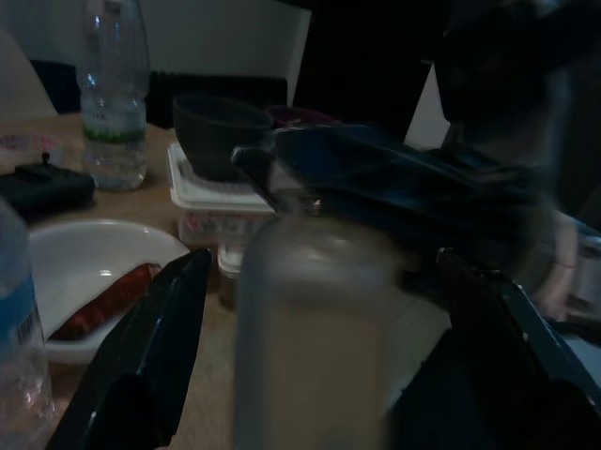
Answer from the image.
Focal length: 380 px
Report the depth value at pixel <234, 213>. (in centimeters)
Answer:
Roughly 33.5 cm from the viewpoint.
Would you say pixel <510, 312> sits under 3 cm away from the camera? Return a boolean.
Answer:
False
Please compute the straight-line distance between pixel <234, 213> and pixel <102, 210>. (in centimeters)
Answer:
Close to 20.5 cm.
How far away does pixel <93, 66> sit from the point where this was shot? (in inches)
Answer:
15.4 in from the camera.
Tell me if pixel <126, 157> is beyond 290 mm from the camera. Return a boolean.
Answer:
True
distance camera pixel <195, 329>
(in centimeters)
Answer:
9.0 cm from the camera.
